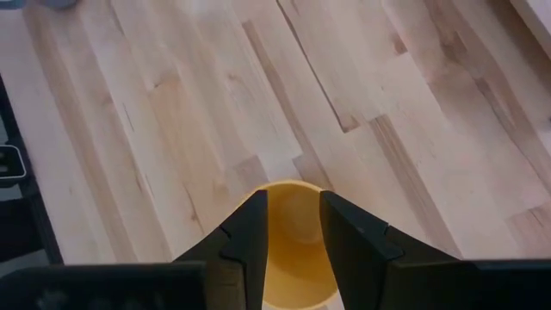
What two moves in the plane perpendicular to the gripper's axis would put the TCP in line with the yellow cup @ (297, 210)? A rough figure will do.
Go 0.01 m right and 0.09 m down.
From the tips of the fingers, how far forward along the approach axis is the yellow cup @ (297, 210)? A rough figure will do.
Roughly 0.15 m ahead of the tips.
